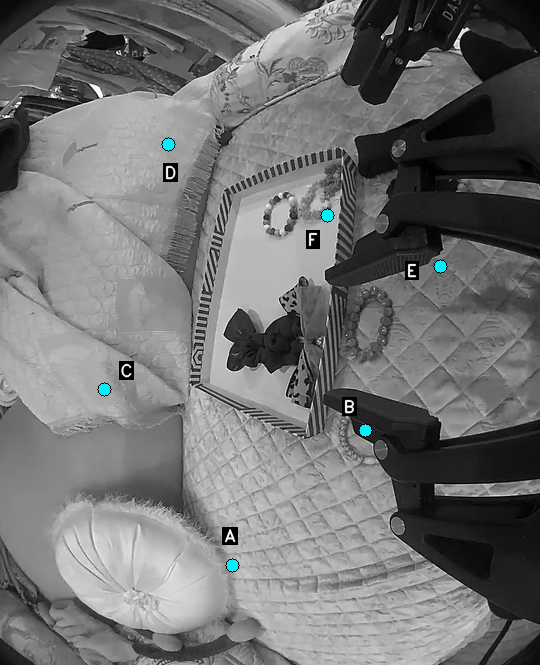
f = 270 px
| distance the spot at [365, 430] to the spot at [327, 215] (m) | 0.28 |
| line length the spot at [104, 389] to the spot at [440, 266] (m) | 0.48 |
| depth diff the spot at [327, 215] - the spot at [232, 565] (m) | -0.05 |
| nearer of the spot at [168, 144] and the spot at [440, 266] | spot at [440, 266] |
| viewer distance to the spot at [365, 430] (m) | 0.09 |
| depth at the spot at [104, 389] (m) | 0.37 |
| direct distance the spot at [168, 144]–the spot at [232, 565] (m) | 0.87 |
